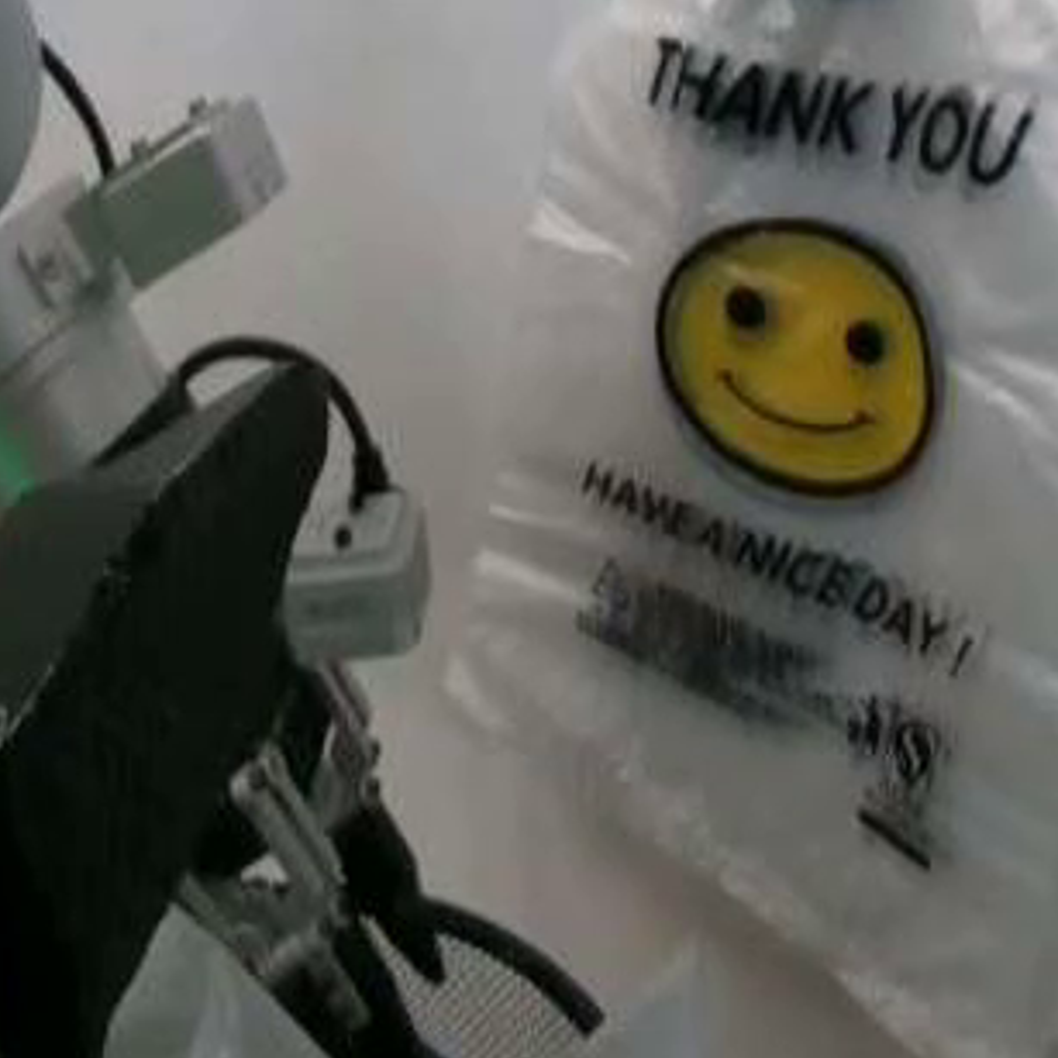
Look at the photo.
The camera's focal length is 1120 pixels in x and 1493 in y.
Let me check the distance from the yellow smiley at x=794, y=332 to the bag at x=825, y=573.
8 centimetres
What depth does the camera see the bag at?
49 centimetres
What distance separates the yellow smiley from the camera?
49 centimetres
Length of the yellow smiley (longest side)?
12 centimetres
